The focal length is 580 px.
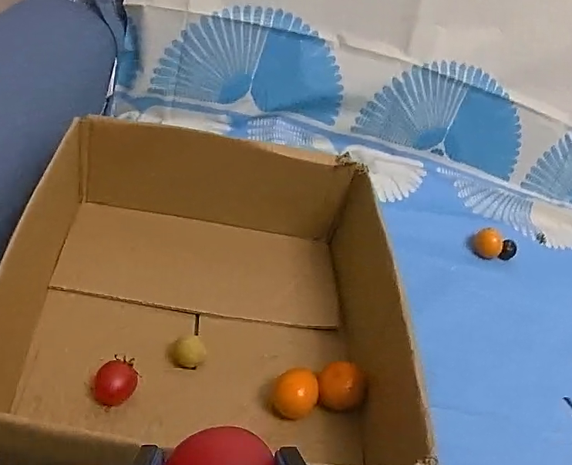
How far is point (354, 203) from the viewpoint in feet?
1.839

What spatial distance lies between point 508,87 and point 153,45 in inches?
20.70

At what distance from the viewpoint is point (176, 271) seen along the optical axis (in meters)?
0.531

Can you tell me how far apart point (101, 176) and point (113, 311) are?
156 mm

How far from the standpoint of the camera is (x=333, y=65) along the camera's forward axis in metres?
0.800

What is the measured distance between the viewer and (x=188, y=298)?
1.668ft

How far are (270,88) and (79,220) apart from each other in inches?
14.88

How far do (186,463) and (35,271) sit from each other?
1.134 feet

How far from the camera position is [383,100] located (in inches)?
32.34

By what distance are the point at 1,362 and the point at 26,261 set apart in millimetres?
86

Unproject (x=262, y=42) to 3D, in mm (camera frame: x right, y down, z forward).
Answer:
(-28, -270, 783)

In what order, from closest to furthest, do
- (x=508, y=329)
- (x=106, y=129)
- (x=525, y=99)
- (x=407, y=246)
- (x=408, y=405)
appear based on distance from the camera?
(x=408, y=405)
(x=106, y=129)
(x=508, y=329)
(x=407, y=246)
(x=525, y=99)

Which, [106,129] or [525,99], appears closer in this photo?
[106,129]

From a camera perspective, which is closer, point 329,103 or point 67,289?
point 67,289

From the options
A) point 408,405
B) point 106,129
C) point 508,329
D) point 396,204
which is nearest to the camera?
point 408,405

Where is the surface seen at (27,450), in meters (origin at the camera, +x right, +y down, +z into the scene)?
(-0.140, 0.116, 0.273)

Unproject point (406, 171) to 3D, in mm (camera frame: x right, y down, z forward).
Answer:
(177, -92, 831)

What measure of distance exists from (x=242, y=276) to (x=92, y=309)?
0.149 m

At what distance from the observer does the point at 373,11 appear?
2.529 ft

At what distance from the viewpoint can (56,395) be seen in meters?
0.391

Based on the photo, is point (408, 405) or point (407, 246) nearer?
point (408, 405)

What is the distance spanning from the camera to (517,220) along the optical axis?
0.814 metres

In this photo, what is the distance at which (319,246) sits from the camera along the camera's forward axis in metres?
0.610
